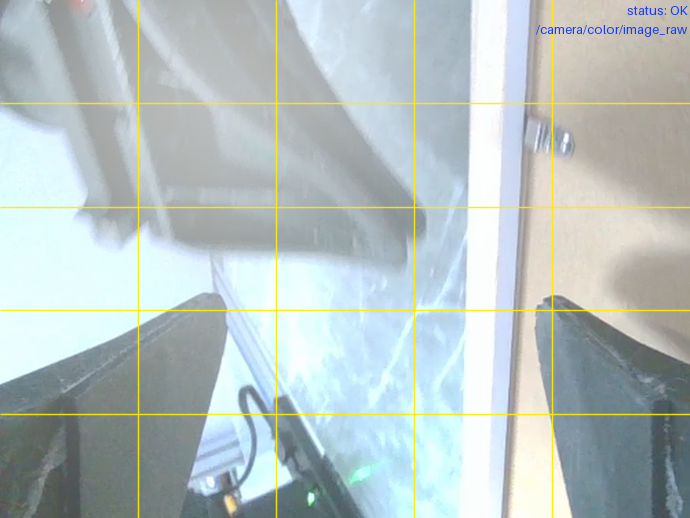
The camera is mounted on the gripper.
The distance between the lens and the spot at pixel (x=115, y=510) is 0.099 m.
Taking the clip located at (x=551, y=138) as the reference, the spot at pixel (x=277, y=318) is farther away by 0.339 m.
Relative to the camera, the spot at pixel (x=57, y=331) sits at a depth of 0.627 m.
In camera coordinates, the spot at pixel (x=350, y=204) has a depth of 0.184 m.
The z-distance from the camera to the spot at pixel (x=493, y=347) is 0.187 m.
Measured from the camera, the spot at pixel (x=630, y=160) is 0.136 m away.
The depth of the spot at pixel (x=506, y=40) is 0.150 m.
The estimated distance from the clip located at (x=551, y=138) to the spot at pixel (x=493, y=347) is 0.070 m.
